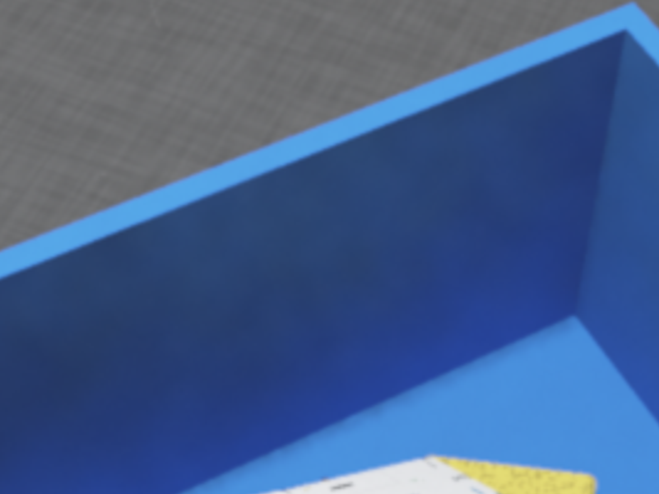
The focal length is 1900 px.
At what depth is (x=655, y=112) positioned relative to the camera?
66.3 centimetres

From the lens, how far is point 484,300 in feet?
2.442

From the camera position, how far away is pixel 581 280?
771 mm

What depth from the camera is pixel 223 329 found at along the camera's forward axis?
26.35 inches

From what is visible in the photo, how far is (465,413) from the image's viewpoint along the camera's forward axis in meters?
0.759

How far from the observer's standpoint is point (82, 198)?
831 mm

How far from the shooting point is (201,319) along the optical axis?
658 millimetres
